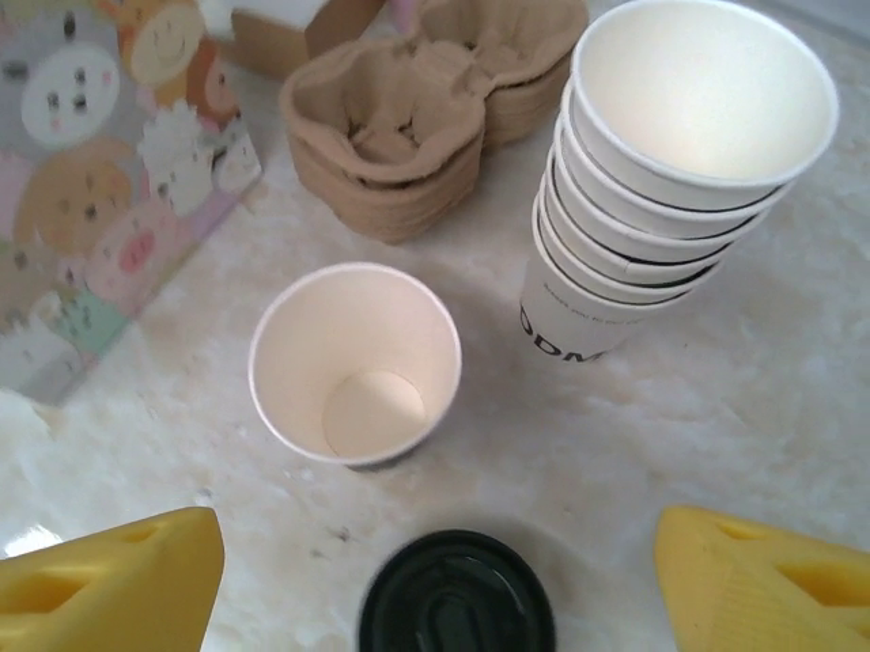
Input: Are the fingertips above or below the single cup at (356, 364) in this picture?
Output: below
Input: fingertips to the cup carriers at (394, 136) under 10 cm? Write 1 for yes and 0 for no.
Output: 0
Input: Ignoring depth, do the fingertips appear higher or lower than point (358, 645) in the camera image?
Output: higher
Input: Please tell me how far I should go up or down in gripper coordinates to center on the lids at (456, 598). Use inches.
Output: down by 5 in
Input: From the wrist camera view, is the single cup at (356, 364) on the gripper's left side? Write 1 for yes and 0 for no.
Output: 1
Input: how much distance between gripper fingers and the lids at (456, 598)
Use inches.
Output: 6 in
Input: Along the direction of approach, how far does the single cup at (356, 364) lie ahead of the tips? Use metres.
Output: 0.22 m
